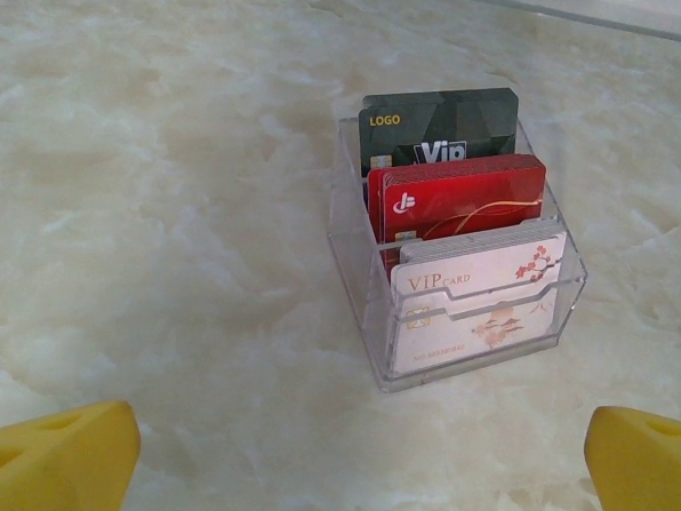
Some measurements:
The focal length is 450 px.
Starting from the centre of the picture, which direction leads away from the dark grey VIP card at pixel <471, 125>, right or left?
left
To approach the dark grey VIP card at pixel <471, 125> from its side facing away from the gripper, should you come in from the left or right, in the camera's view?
right
